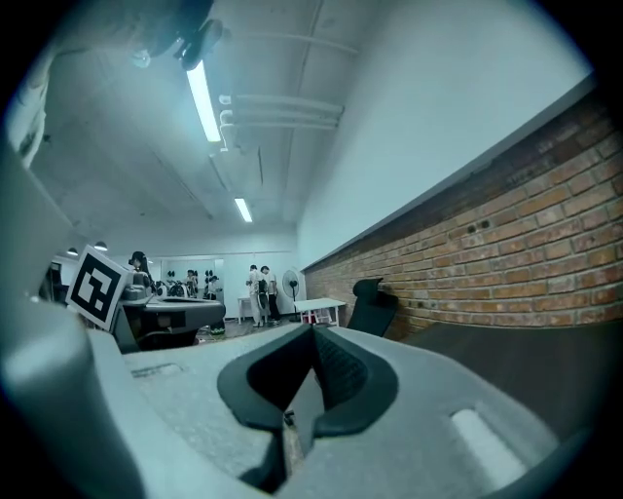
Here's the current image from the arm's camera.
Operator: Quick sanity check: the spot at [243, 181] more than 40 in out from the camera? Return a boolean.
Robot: true
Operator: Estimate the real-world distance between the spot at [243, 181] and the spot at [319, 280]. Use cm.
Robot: Roughly 245.6 cm.
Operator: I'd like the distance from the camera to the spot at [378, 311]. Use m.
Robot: The camera is 0.980 m from the spot at [378, 311].
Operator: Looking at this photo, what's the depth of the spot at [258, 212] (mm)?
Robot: Roughly 4202 mm.
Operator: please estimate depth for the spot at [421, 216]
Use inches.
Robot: Its depth is about 30.2 in.
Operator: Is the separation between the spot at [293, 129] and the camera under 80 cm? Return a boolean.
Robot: false
